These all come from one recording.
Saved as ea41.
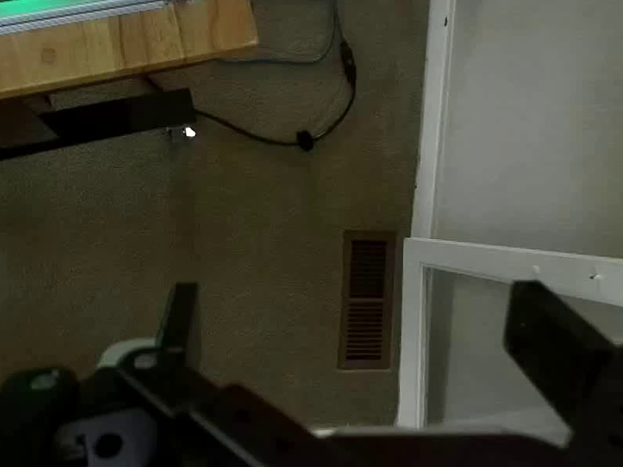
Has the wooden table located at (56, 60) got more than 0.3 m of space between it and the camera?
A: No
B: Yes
B
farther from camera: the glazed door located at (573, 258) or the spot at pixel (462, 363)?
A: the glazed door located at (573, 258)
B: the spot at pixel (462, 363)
B
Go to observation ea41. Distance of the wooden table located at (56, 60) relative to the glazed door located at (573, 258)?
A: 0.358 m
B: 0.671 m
B
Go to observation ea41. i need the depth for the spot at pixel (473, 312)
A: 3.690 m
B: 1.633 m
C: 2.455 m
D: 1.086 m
D
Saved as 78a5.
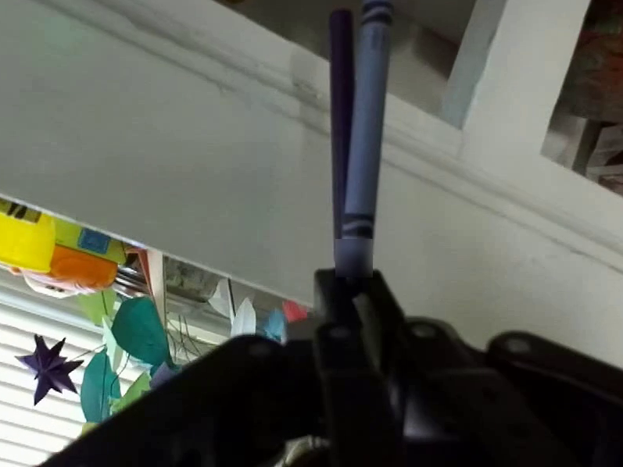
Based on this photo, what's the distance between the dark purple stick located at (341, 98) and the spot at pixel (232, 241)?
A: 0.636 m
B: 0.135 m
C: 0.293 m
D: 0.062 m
D
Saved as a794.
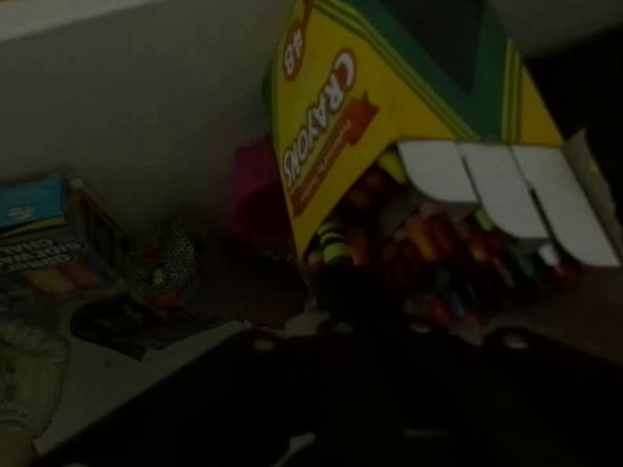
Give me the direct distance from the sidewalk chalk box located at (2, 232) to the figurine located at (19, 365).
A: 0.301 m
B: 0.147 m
B
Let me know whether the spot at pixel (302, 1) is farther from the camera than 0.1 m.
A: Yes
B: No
A
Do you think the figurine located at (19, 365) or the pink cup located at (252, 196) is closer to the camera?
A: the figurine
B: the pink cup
B
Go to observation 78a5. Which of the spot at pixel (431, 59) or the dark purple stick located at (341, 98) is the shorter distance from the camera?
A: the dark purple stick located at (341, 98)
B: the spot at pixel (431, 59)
A
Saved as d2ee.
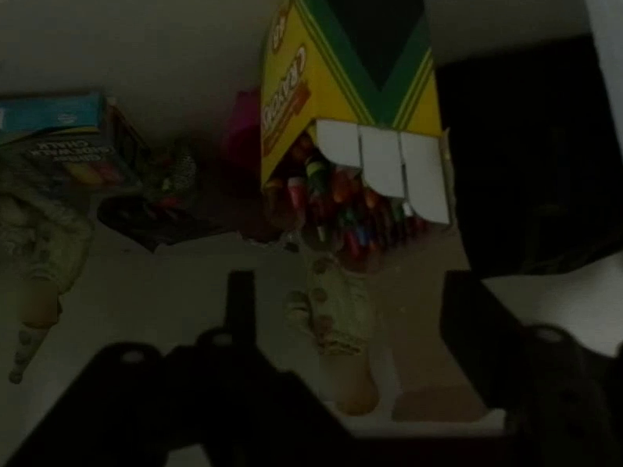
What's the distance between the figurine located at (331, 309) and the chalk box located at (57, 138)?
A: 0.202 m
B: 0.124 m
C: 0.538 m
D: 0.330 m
A
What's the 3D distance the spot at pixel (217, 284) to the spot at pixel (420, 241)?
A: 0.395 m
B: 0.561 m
A
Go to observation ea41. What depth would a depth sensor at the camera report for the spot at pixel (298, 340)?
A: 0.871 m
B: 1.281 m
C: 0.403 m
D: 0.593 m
B
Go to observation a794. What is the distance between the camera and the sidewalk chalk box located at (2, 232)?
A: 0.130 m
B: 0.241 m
B
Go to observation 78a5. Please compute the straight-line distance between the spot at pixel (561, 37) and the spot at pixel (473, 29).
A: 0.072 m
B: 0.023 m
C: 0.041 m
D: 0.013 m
C
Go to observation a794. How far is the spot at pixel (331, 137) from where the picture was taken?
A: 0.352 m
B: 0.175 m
B
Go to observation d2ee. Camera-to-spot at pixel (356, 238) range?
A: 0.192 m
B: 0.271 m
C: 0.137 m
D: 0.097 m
B
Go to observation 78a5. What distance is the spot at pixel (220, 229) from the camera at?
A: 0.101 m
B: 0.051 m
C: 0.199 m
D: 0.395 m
C
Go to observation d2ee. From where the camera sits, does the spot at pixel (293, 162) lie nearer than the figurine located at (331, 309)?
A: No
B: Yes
B
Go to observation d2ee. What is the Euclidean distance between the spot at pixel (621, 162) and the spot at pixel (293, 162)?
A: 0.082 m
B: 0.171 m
B
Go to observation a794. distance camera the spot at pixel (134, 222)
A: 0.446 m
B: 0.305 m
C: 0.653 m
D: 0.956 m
B
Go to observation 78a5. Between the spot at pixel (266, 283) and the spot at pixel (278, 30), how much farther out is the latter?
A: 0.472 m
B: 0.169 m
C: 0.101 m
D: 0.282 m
A
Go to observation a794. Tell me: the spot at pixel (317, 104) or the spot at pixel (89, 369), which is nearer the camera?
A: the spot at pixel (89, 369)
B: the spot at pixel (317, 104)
B
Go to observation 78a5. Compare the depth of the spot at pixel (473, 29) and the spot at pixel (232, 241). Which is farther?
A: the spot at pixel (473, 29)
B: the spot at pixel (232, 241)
A
